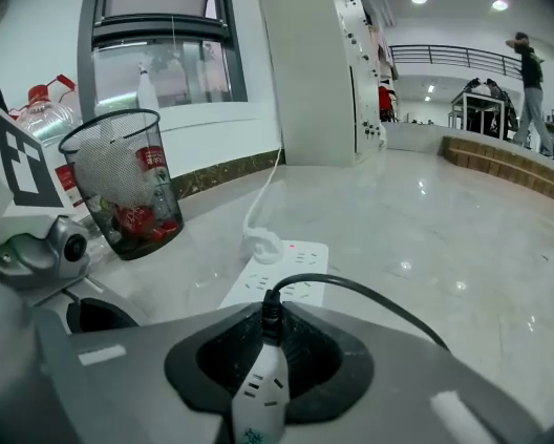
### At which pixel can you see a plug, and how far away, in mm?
column 270, row 320, 98 millimeters

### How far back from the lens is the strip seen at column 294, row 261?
153 millimeters

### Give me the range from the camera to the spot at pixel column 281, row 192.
455 millimeters

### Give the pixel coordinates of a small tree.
no small tree in view

